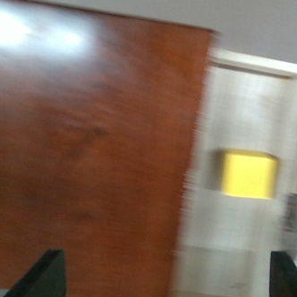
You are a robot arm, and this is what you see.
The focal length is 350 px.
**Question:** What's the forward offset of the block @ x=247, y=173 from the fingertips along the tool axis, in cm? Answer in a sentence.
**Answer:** To be level with the block @ x=247, y=173, the gripper must still advance 24.3 cm.

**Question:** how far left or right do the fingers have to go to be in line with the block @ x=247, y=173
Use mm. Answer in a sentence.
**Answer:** Compared with the fingertips, the block @ x=247, y=173 sits off to the side by 78 mm right.

